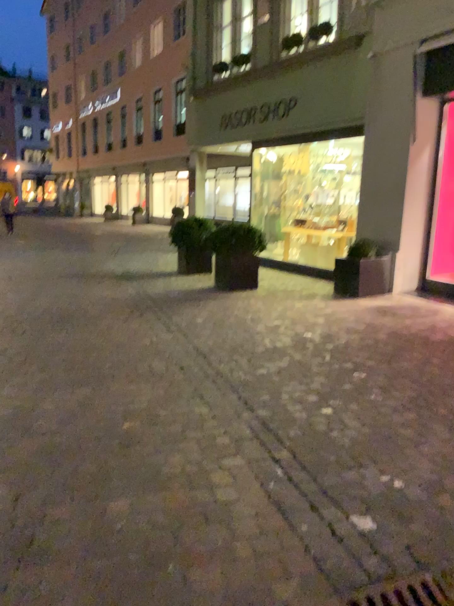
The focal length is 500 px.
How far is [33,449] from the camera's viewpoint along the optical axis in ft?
8.22

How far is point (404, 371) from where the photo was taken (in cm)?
384

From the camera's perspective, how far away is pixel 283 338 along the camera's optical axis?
478cm

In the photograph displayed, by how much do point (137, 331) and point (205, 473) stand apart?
2.66 metres

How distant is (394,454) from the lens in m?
2.59

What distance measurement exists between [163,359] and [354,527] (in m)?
2.33

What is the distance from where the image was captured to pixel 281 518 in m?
2.07

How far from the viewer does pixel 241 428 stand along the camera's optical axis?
2.89 meters

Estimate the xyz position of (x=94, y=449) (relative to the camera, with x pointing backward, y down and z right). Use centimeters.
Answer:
(-254, 78, -67)

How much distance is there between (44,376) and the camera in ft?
11.7

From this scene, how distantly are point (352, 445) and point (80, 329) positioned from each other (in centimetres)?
308

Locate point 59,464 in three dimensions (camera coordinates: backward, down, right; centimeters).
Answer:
(-238, 80, -79)

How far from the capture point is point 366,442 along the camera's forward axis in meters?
2.72

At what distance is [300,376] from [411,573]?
2.01 m

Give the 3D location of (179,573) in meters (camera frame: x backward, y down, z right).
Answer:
(-1.71, 0.95, -0.16)

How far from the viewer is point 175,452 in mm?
2576

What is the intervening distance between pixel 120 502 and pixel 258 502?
59 cm

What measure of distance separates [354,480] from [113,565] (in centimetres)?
118
